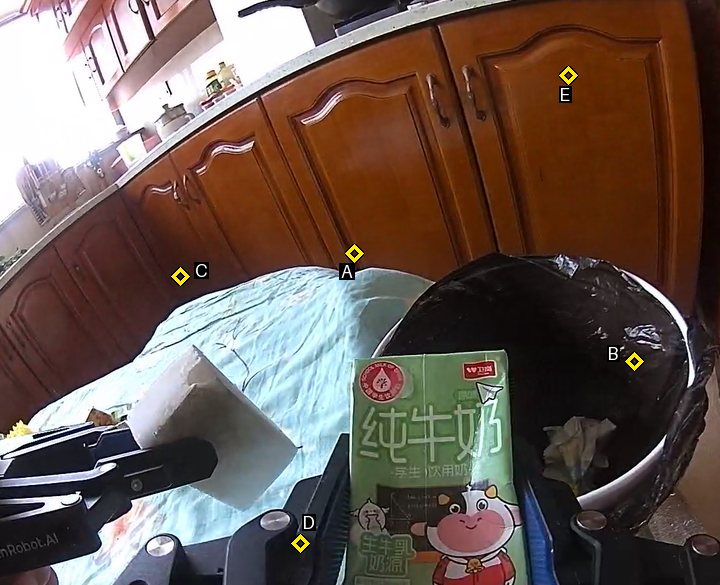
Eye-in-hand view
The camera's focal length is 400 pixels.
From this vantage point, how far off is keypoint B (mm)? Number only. 228
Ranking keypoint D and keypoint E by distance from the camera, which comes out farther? keypoint E
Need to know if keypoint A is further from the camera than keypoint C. Nope.
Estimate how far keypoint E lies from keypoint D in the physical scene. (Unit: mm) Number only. 753
